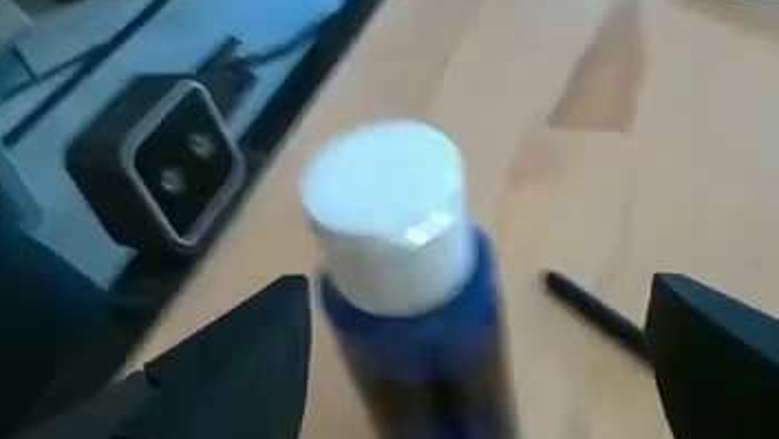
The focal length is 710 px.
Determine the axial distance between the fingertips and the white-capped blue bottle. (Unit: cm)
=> 0.9 centimetres
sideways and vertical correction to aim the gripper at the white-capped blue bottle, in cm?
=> 1.2 centimetres left / 0.6 centimetres down
